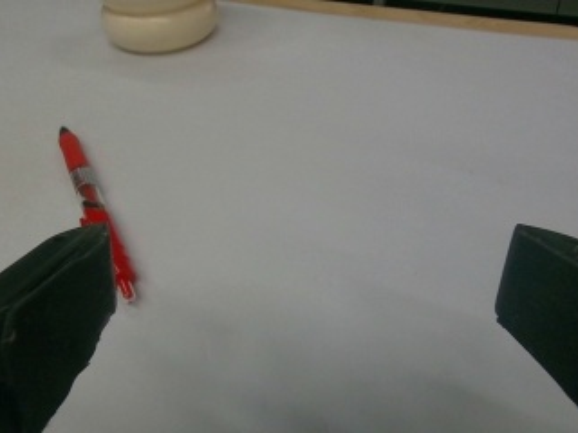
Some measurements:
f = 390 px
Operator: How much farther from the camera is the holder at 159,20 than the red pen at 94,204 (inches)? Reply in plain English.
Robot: By about 4.7 inches.
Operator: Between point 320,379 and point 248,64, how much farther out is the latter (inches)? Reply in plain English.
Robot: Something like 6.8 inches.
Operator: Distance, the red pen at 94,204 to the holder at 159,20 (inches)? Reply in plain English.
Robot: Looks like 7.6 inches.
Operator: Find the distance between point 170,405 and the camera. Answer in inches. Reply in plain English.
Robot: 5.2 inches, roughly.
